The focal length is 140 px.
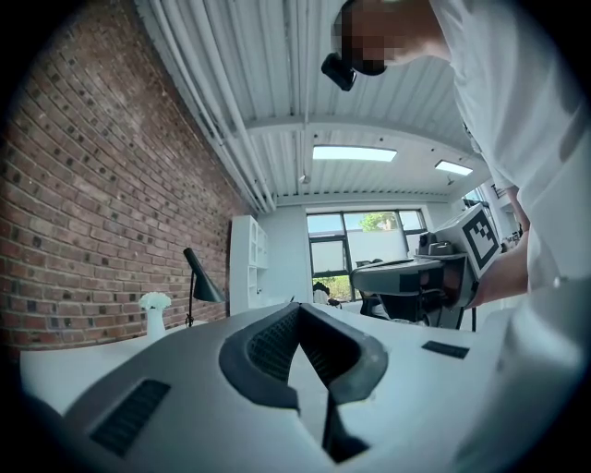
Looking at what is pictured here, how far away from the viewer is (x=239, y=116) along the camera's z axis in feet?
3.455

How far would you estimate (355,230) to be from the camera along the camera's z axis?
131.63 inches

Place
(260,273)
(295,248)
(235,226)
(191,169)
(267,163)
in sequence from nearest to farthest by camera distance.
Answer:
(191,169) → (235,226) → (267,163) → (260,273) → (295,248)

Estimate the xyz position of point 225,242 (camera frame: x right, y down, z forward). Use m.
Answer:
(-0.922, 0.097, 1.682)

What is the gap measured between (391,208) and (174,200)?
14.351 feet

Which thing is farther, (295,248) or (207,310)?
(295,248)

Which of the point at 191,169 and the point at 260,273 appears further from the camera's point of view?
the point at 260,273

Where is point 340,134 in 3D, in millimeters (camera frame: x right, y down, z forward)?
(615, -1442, 1697)

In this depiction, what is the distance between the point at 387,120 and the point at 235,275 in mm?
2862

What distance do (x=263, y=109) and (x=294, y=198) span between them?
6.499 feet

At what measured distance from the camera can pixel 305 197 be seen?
3.152m

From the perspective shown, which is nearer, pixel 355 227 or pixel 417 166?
pixel 417 166

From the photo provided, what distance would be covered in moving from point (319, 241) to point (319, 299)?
1307 mm

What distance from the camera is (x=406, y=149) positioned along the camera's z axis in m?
1.825

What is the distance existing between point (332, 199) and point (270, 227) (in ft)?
5.173

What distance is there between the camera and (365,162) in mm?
2231

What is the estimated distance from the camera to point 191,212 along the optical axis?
1.065m

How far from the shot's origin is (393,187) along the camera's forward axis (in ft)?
9.699

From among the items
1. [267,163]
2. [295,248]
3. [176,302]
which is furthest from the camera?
[295,248]

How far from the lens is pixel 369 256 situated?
3.161 m

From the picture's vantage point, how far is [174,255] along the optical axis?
0.849m

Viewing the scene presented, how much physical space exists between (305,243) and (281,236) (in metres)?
0.526

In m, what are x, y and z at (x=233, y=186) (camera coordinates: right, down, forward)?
(-0.982, -0.749, 1.963)
